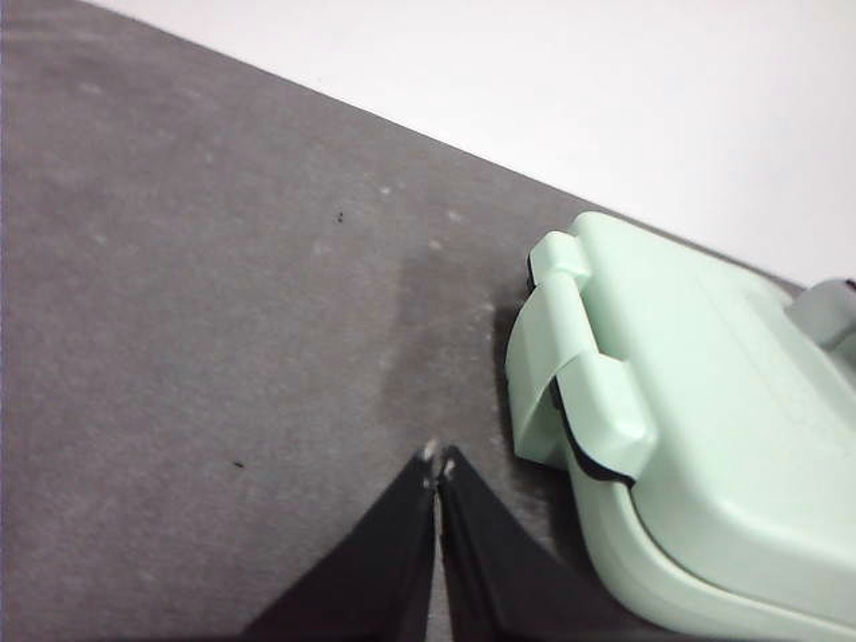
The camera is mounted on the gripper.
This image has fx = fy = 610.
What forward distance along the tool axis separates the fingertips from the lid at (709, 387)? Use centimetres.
13.1
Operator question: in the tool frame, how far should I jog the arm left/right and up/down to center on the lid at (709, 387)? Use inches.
right: 4.5 / down: 1.9
